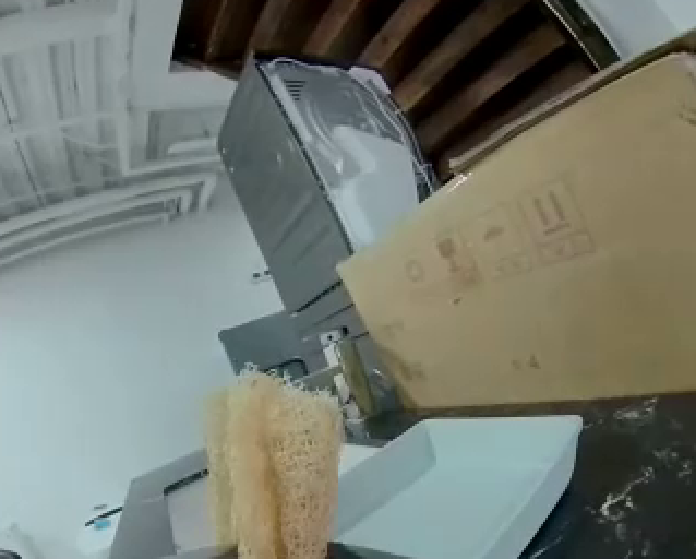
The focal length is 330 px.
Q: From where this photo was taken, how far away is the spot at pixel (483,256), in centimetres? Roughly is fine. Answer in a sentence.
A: It's 37 centimetres away.
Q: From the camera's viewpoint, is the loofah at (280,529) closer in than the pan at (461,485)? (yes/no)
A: Yes
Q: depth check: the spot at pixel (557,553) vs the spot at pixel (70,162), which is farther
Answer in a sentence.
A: The spot at pixel (70,162) is farther.
